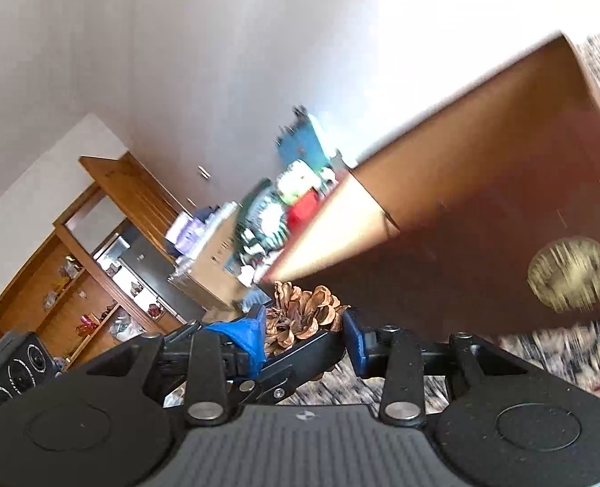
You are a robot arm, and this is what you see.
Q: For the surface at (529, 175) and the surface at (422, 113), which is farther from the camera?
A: the surface at (422, 113)
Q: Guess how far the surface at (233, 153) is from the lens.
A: 148.3 cm
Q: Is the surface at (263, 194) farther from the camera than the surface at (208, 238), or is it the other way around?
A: the surface at (208, 238)
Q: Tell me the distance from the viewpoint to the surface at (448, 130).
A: 32.5 cm
